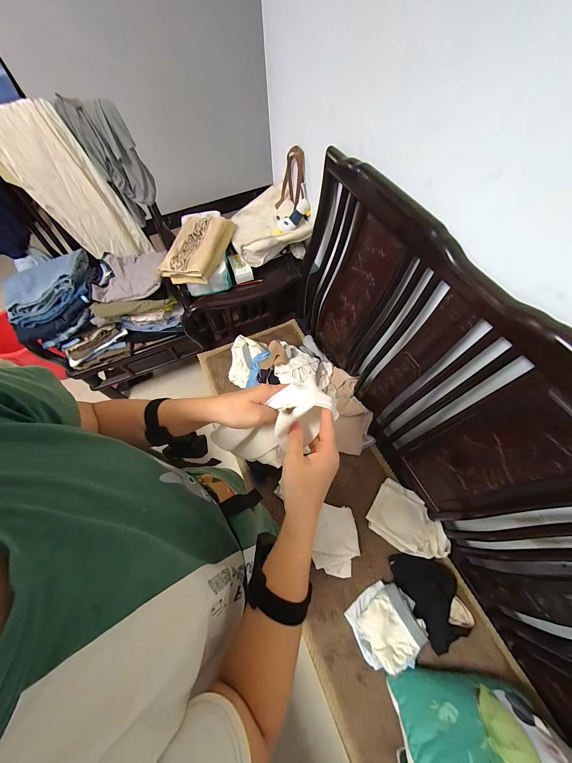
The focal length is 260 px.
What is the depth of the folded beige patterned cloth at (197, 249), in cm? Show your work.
Edge pixels: (216, 215), (178, 285)
Physical size: about 32.6 cm
Size in pixels = sqrt((216 - 178)^2 + (285 - 215)^2) = 80 px
Depth = focal length * physical size / size in pixels = 260 * 32.6 / 80 = 106.0 cm
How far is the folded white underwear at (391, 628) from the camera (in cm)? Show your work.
Edge pixels: (371, 585), (412, 668)
Physical size: about 25.8 cm
Size in pixels = sqrt((412 - 371)^2 + (668 - 585)^2) = 93 px
Depth = focal length * physical size / size in pixels = 260 * 25.8 / 93 = 72.1 cm
